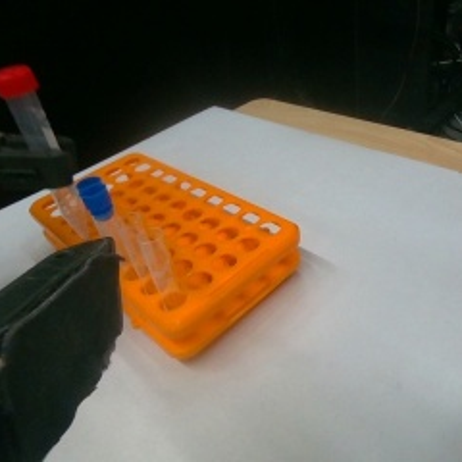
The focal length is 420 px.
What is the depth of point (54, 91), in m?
1.016
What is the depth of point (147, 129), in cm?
130.1
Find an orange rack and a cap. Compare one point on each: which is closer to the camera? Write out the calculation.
Orange rack: pixel (231, 241), depth ~ 30.8 cm
Cap: pixel (12, 79), depth ~ 22.9 cm
Compare the depths: 22.9 < 30.8
Closer: cap
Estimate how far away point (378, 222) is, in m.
0.380
